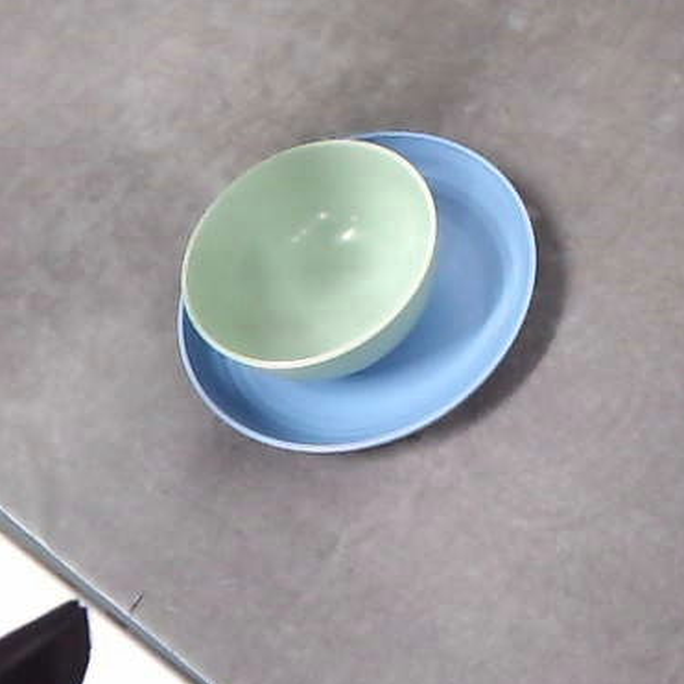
Question: Looking at the gripper, is the green bowl at (308, 262) off to its left or its right?
Answer: Left.

Question: How far ahead, along the approach direction, is the blue plate at (483, 275) from the gripper fingers?
Answer: 33.7 cm.

Question: Where's the blue plate at (483, 275) relative to the claw, left or right?
Answer: Right.

Question: Is the green bowl at (308, 262) beyond where the jaws end up after a 80 cm advance along their pointing direction?
Answer: No.

